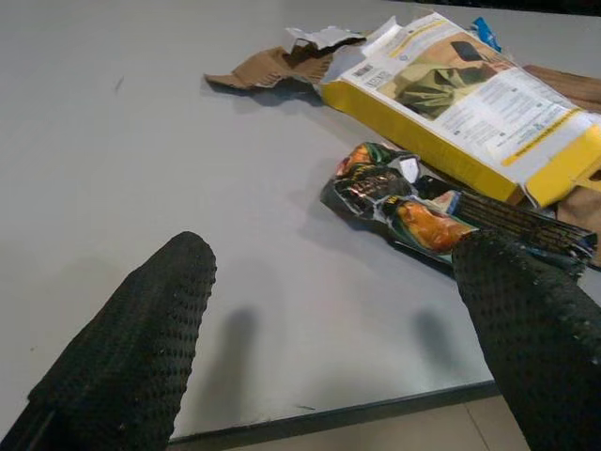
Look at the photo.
In terms of depth, which comes first from the camera: the spot at pixel <515, 77> or the spot at pixel <340, 270>?
A. the spot at pixel <515, 77> B. the spot at pixel <340, 270>
=> B
In terms of depth, which comes first from the camera: the spot at pixel <426, 107> or the spot at pixel <557, 239>?
A. the spot at pixel <557, 239> B. the spot at pixel <426, 107>
=> A
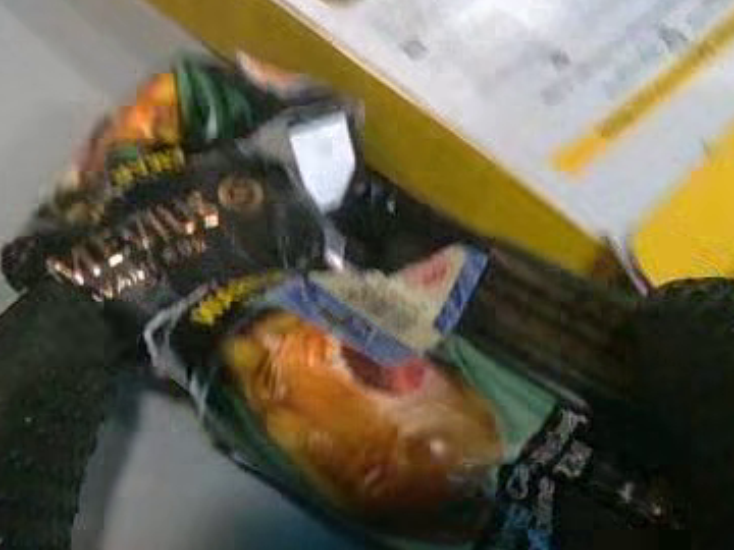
In terms of depth, which comes first from the camera: the spot at pixel <679, 149> or the spot at pixel <539, 359>?
A. the spot at pixel <679, 149> B. the spot at pixel <539, 359>
=> B
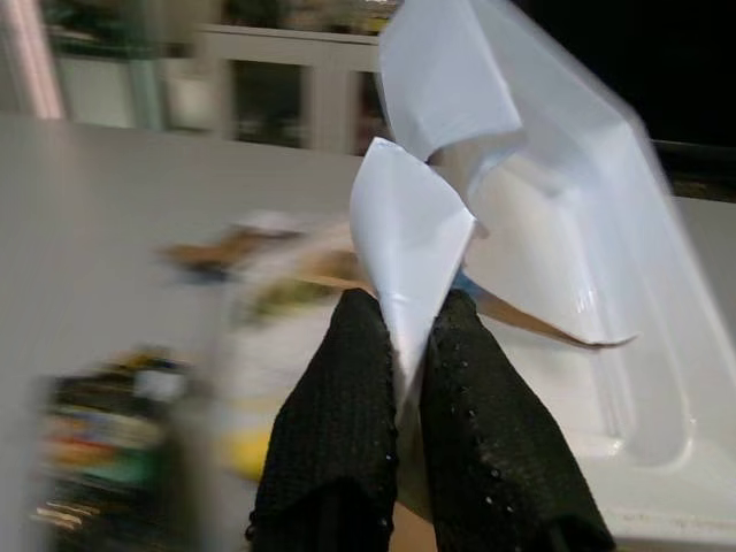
In terms of depth, which comes first from the camera: the spot at pixel <167, 423> or the spot at pixel <703, 415>?
A. the spot at pixel <167, 423> B. the spot at pixel <703, 415>
=> B
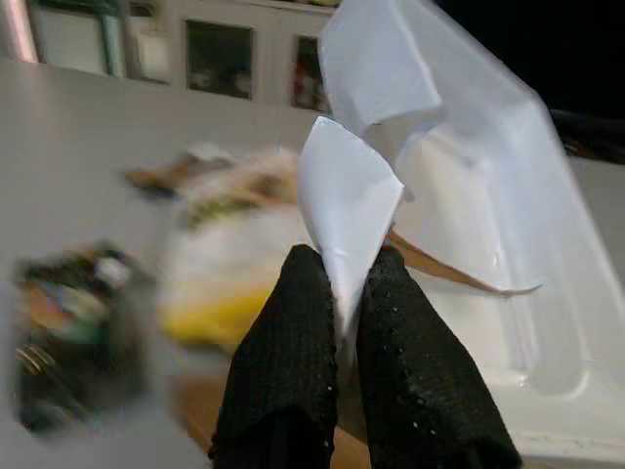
In terms of depth, which comes first from the camera: the spot at pixel <200, 214> or the spot at pixel <477, 79>?
A. the spot at pixel <477, 79> B. the spot at pixel <200, 214>
=> A
